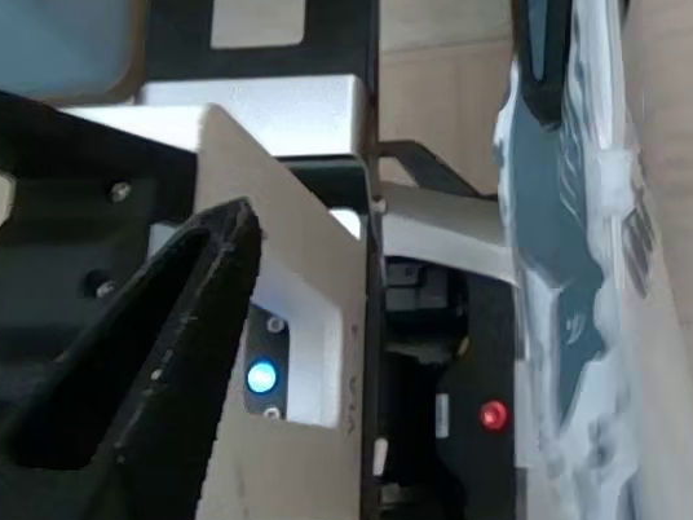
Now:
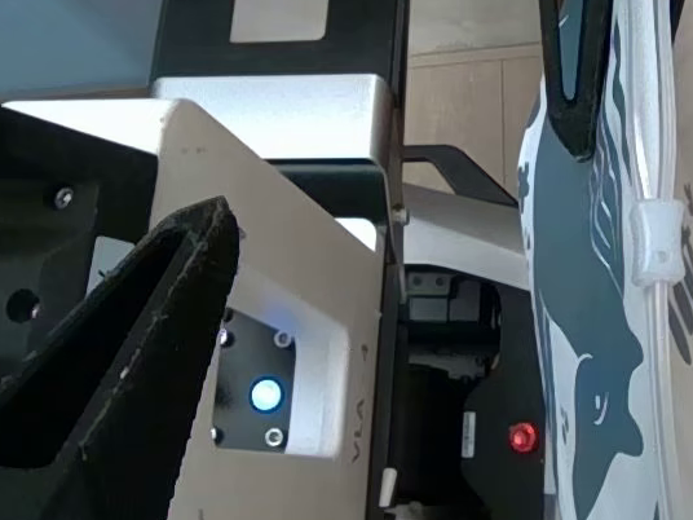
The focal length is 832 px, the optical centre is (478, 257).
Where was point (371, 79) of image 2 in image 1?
[349, 80]
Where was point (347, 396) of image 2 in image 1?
[342, 372]
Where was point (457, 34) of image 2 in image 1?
[410, 33]
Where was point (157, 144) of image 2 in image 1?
[196, 143]
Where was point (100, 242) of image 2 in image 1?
[154, 229]
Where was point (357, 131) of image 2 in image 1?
[338, 129]
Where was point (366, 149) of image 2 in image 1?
[348, 145]
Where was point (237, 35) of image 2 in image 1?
[217, 41]
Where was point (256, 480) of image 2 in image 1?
[276, 442]
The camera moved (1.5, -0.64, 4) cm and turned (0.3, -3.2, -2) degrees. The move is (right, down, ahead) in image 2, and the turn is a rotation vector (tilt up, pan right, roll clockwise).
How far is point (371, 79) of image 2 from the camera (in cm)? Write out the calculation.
Match in image 1: (349, 80)
Lens distortion: small
Without the rotation = (349, 80) rotated by (-0.3, 3.2, 2) degrees = (402, 82)
Parallax in x = 402 - 371 = 31 px
Pixels from centre = 402 - 478 = -76 px
Depth = (focal length * move right - pixels from centre * move ahead) / parallax = (832 * 1.5 - (-76) * 4) / 31 = (1248 - (-304)) / 31 = 1552 / 31 = 50.1 cm
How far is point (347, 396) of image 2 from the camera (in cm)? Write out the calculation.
Match in image 1: (342, 372)
Lens distortion: small
Without the rotation = (342, 372) rotated by (-0.3, 3.2, 2) degrees = (385, 372)
Parallax in x = 385 - 347 = 38 px
Pixels from centre = 385 - 478 = -93 px
Depth = (focal length * move right - pixels from centre * move ahead) / parallax = (832 * 1.5 - (-93) * 4) / 38 = (1248 - (-372)) / 38 = 1620 / 38 = 42.6 cm
